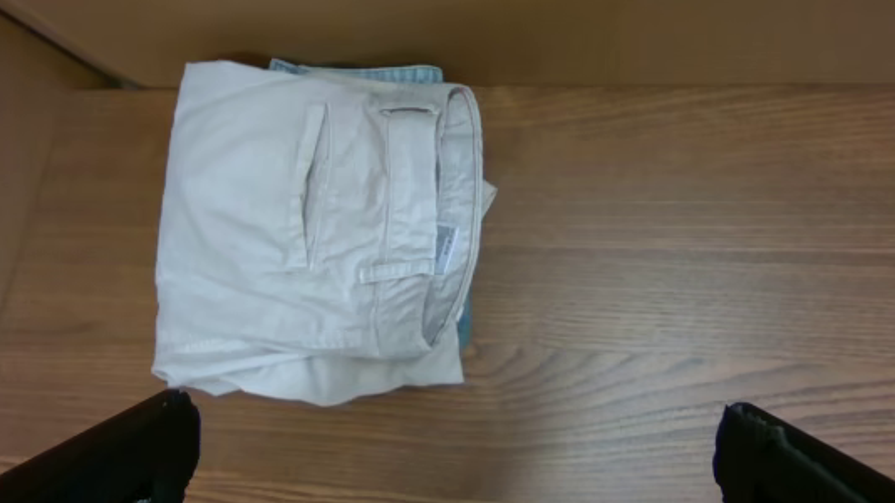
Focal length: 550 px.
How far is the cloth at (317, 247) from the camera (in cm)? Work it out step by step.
Real size ~ 26.7 cm
Edge pixels: (303, 400), (335, 74)
Size in pixels = sqrt((335 - 303)**2 + (400 - 74)**2) = 328 px
Depth = focal length * real size / size in pixels = 550 * 26.7 / 328 = 44.8 cm
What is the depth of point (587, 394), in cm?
44.8
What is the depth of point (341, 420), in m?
0.463
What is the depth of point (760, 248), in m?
0.468
